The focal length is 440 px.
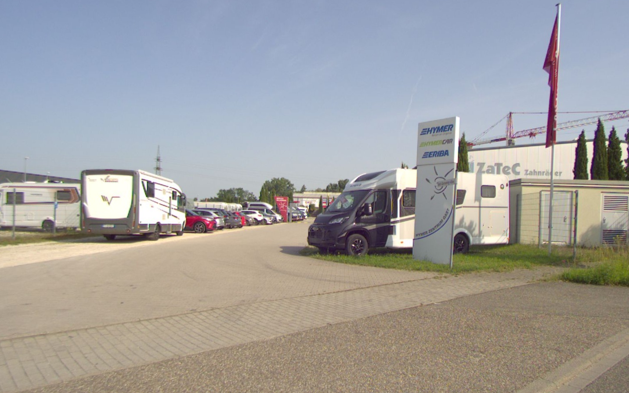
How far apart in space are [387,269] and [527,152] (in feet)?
133

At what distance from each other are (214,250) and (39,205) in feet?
49.7

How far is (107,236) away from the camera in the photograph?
19206 millimetres

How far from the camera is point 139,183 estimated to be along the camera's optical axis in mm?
17552

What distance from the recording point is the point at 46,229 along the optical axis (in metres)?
23.4

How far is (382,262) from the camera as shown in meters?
11.1

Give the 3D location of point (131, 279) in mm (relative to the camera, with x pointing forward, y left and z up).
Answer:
(8177, 3453, -1503)

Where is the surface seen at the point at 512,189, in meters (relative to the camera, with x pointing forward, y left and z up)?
(19.48, -8.84, 0.28)

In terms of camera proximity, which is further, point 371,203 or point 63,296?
point 371,203

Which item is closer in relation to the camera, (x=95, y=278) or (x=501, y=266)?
(x=95, y=278)

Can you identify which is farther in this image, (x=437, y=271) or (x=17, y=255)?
(x=17, y=255)

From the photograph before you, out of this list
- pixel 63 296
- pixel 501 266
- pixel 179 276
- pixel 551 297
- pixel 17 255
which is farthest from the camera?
pixel 17 255

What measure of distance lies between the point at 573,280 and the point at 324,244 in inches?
256

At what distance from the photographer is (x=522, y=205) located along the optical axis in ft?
60.3

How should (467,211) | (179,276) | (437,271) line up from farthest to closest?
1. (467,211)
2. (437,271)
3. (179,276)

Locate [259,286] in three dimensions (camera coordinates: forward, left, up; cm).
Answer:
(771, 98, -155)

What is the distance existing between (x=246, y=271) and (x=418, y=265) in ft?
14.4

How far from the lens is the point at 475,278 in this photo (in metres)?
9.31

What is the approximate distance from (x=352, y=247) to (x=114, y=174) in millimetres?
10409

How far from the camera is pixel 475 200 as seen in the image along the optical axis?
15.0 metres

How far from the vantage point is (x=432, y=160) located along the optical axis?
12.6 meters

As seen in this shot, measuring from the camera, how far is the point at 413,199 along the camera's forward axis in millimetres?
13909

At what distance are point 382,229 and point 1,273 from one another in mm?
9580
